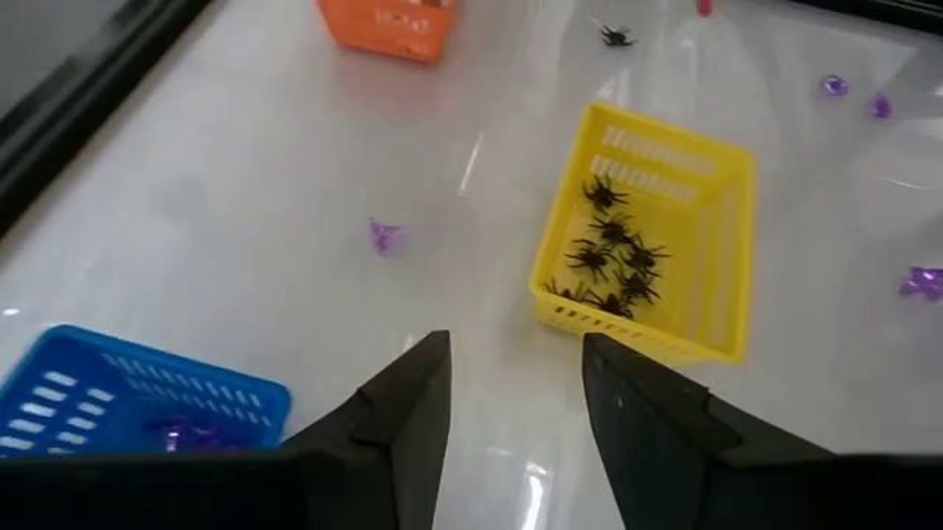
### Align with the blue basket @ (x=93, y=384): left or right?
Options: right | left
left

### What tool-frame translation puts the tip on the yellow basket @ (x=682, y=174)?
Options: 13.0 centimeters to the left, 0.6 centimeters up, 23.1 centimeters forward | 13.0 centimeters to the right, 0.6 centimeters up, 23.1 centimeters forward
13.0 centimeters to the right, 0.6 centimeters up, 23.1 centimeters forward

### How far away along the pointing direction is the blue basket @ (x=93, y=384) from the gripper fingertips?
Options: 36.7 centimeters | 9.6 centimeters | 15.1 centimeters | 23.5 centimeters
9.6 centimeters

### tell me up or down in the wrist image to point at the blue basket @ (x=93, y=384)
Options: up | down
down

